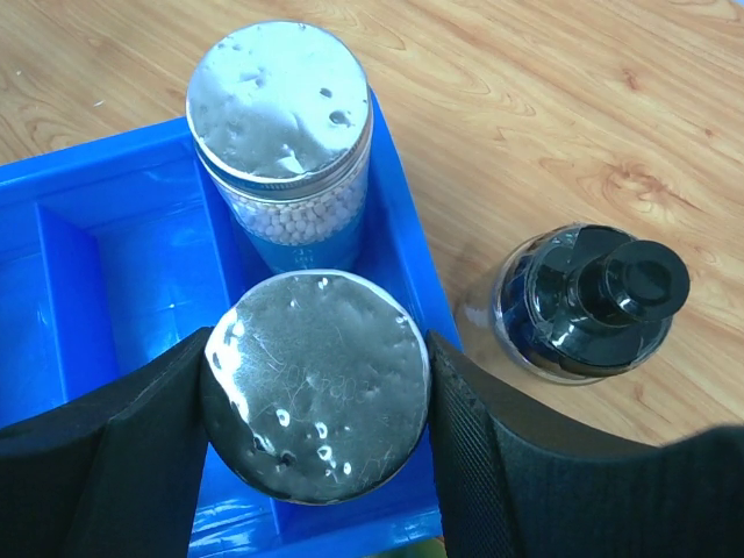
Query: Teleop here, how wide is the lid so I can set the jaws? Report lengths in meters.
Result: 0.055 metres
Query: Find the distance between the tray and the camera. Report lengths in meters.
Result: 0.293 metres
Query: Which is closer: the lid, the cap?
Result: the lid
